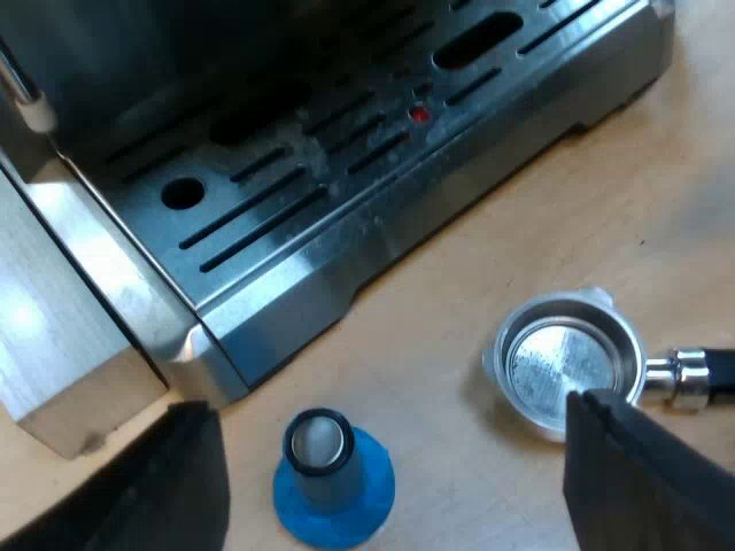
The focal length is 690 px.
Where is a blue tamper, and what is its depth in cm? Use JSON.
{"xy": [333, 482], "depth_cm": 24.0}
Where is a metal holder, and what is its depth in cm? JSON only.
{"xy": [565, 365], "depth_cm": 30.0}
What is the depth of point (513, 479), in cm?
29.8
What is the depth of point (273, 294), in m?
0.287
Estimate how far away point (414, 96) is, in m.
0.335
